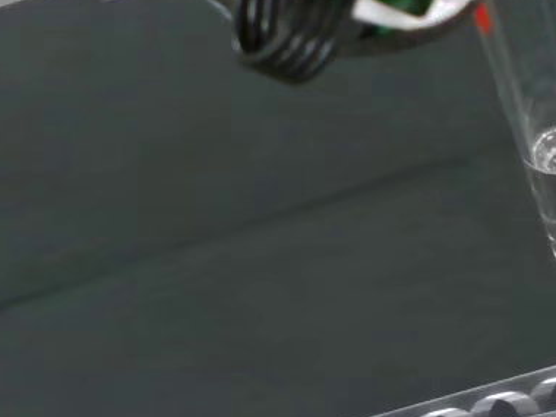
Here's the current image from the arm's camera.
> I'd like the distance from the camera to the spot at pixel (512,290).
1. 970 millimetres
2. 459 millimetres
2
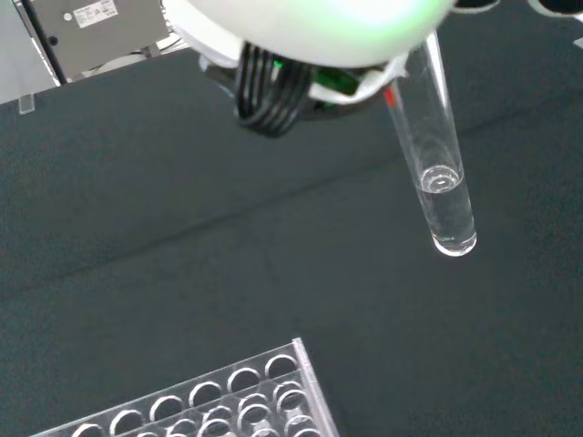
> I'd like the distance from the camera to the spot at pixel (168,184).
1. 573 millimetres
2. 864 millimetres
1
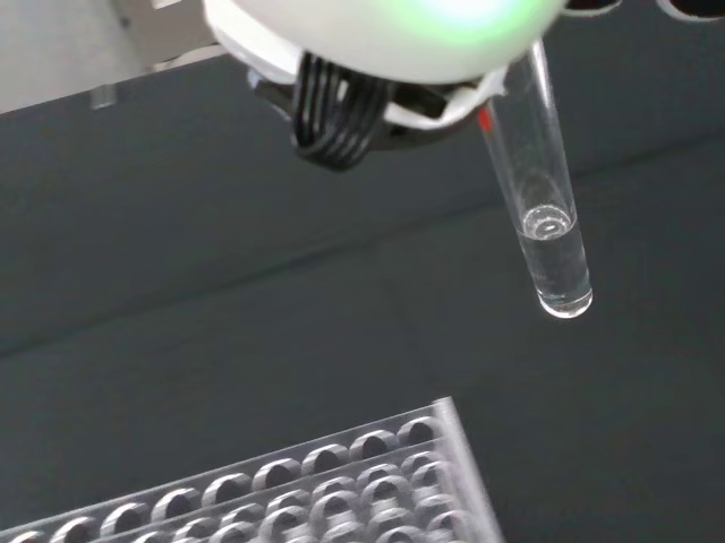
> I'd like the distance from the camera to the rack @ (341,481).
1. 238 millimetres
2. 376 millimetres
2
